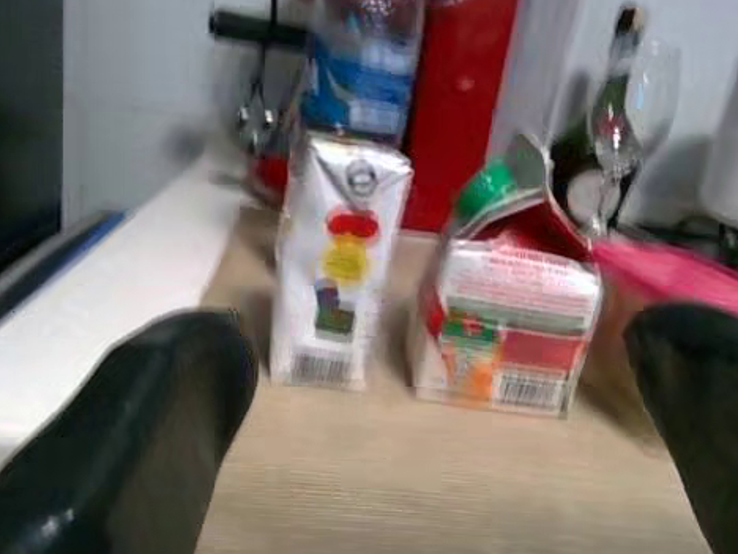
> Which is the far one, point (x=406, y=466) or point (x=319, y=48)? Use a full sentence.
Comparing point (x=319, y=48) and point (x=406, y=466), the more distant object is point (x=319, y=48).
> depth from camera for the tall carton @ (x=342, y=261)
Use a full sentence.
From where the picture was taken, the tall carton @ (x=342, y=261) is about 0.248 m away.
> Can you see whether point (x=570, y=486) or point (x=62, y=52) is farther from the camera? Use a full sentence.
Of the pair point (x=570, y=486) and point (x=62, y=52), the one farther out is point (x=62, y=52).
> What's the range from the camera to point (x=511, y=340)? Use a full sentence.
Point (x=511, y=340) has a depth from the camera of 0.256 m.
> the depth at the gable carton @ (x=503, y=299)? Use a full sentence.
The camera is separated from the gable carton @ (x=503, y=299) by 0.250 m.
> Can you tell me whether point (x=256, y=119) or point (x=390, y=136) is closer to the camera? Use a full sentence.
Looking at point (x=256, y=119) and point (x=390, y=136), what sits nearer the lens is point (x=390, y=136).
